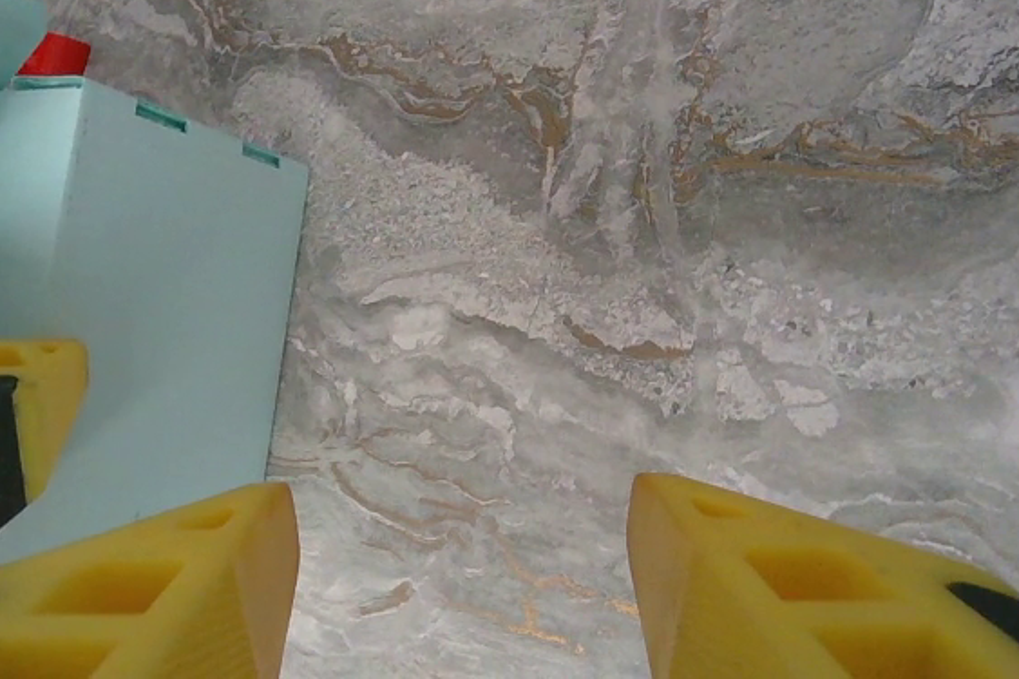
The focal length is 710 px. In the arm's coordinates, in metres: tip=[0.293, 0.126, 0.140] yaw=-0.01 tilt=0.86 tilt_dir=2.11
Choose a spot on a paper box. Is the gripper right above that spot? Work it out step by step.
Paper box: at (127, 281)
Spot straight below the gripper: (694, 465)
Gap right in the image ≈ -0.147 m
Gap up in the image ≈ 0.058 m
Image right, in the arm's axes = (cos(yaw), sin(yaw)) = (cos(-0.01), sin(-0.01)) = (1.000, -0.010)
Image up, in the arm's axes = (-sin(yaw), cos(yaw)) = (0.010, 1.000)
Move = gap right × image right + gap up × image up = -0.147 × (1.000, -0.010) + 0.058 × (0.010, 1.000) = (-0.146, 0.059) m
New position = tip + move = (0.293, 0.126) + (-0.146, 0.059) = (0.147, 0.185) m
Length of the move = √((-0.146)² + 0.059²) = 0.157 m
Lined up (within 0.02 m)? 0.157 ≥ 0.02, so no
